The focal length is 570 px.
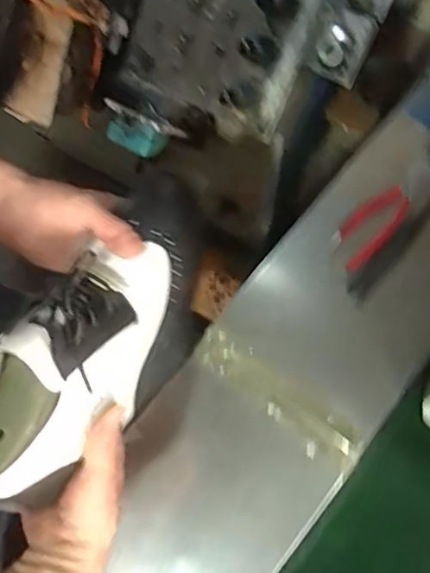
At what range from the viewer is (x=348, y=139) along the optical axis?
100.2 centimetres

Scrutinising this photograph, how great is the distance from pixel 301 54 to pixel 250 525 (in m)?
0.608

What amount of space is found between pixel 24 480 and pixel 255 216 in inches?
37.45

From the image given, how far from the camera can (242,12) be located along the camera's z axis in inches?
30.71

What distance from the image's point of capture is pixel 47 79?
78.8 centimetres

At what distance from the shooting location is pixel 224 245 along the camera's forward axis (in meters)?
1.367

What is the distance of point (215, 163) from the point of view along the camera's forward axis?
1.217 meters

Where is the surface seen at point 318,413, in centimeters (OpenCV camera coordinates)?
(12.1, 14.7, 64.0)

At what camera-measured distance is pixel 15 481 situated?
0.380 meters

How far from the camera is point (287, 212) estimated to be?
1199 mm

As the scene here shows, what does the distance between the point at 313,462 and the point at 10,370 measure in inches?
14.96

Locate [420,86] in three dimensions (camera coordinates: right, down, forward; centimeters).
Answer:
(28.0, -26.8, 75.8)

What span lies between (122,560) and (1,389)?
352 millimetres

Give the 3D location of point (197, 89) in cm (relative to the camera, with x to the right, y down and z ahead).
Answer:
(-2.1, -27.6, 81.6)

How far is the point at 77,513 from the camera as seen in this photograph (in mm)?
408

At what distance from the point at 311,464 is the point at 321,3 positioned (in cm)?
57.8

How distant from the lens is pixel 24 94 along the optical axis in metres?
0.765
